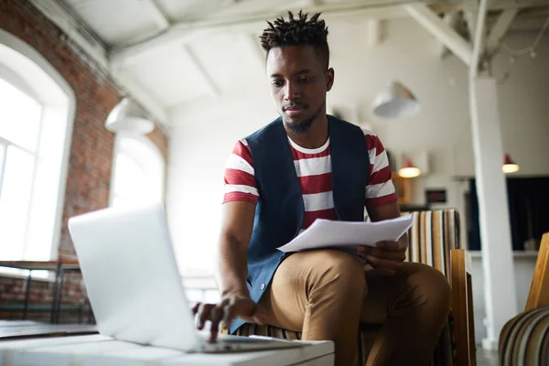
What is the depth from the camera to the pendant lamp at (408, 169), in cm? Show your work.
Edges: (404, 159), (419, 175)
Physical span across the line of sight ≈ 29.9 cm
Span in pixels = √((419 - 404)² + (175 - 159)²) = 22 px
Focal length ≈ 500 px
Distance = focal length × physical span / span in pixels = 500 × 29.9 / 22 = 679.5 cm
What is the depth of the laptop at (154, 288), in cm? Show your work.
Edges: (69, 221), (301, 344)
Physical span across the line of sight ≈ 41.1 cm
Span in pixels = √((301 - 69)² + (344 - 221)²) = 263 px
Distance = focal length × physical span / span in pixels = 500 × 41.1 / 263 = 78.1 cm
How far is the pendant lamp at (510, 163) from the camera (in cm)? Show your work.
Edges: (507, 153), (507, 173)
Physical span across the line of sight ≈ 25.9 cm
Span in pixels = 173 - 153 = 20 px
Distance = focal length × physical span / span in pixels = 500 × 25.9 / 20 = 647.5 cm
